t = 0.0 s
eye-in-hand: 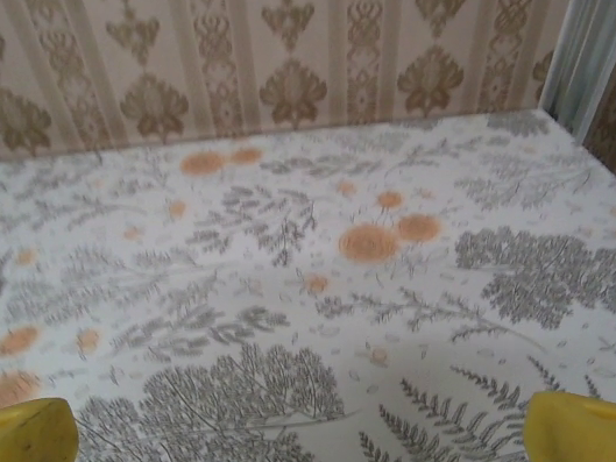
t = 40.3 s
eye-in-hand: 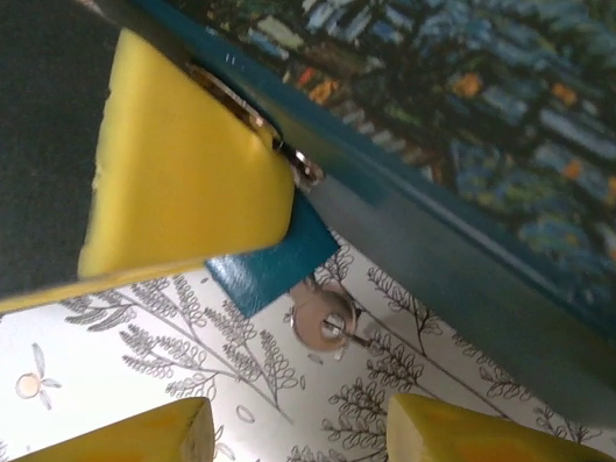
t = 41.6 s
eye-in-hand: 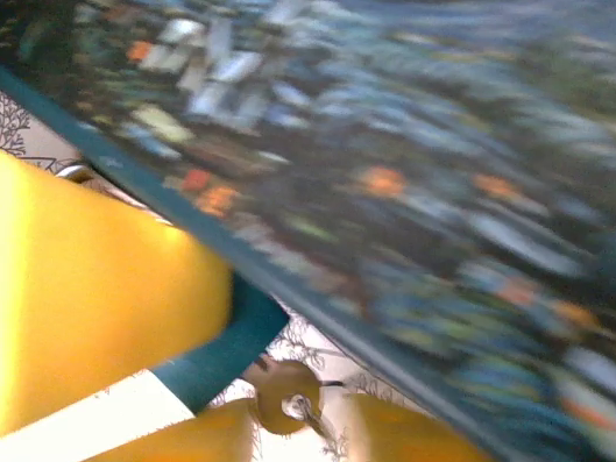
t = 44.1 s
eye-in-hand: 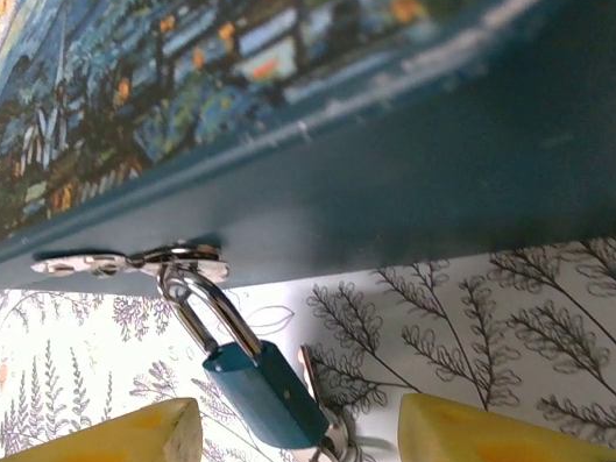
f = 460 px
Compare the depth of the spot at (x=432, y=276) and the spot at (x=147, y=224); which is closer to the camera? the spot at (x=147, y=224)
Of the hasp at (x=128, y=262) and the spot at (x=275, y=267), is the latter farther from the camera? yes
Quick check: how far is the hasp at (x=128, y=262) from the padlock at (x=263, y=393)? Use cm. 4.1 centimetres
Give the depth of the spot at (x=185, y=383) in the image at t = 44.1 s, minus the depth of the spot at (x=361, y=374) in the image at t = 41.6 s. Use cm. 2.9 centimetres
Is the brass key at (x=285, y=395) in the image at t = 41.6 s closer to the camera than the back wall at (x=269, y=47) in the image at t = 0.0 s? yes
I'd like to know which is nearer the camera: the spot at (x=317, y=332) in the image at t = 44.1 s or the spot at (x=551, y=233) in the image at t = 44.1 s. the spot at (x=551, y=233) in the image at t = 44.1 s
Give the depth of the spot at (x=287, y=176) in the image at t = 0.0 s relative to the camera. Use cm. 39.5 centimetres
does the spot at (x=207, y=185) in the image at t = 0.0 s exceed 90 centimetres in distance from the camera no
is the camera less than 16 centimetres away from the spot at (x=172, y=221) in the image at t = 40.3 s yes
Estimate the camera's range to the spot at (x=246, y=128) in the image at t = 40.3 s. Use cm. 7.8 centimetres
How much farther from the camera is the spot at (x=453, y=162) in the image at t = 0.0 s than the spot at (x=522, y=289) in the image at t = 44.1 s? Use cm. 31.0 centimetres
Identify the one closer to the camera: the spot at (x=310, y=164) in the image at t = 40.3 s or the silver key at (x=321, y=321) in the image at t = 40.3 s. the spot at (x=310, y=164) in the image at t = 40.3 s
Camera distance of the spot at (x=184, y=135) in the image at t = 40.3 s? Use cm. 6.8 centimetres
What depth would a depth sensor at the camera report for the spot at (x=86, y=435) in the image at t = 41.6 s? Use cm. 13.6 centimetres
